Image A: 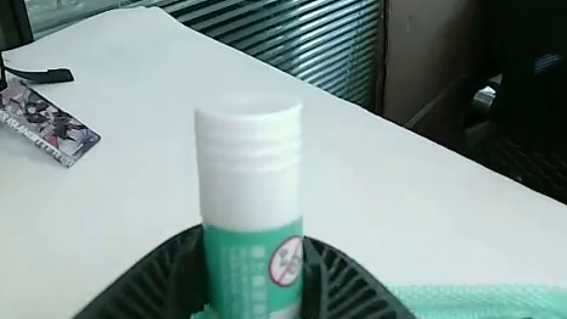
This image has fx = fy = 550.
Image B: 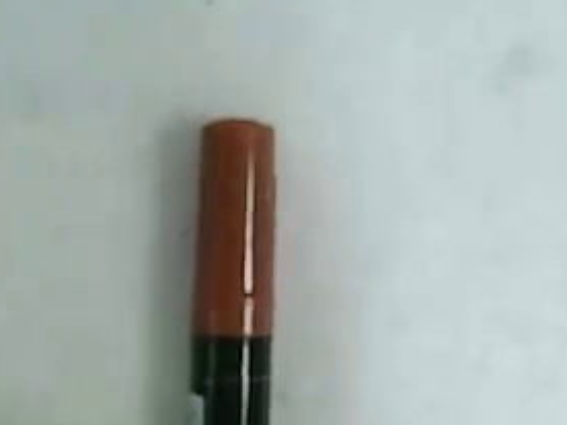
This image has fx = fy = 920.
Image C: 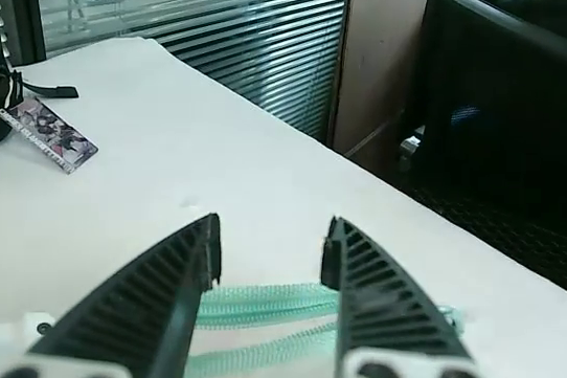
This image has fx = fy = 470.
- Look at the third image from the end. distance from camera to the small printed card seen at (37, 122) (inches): 20.3
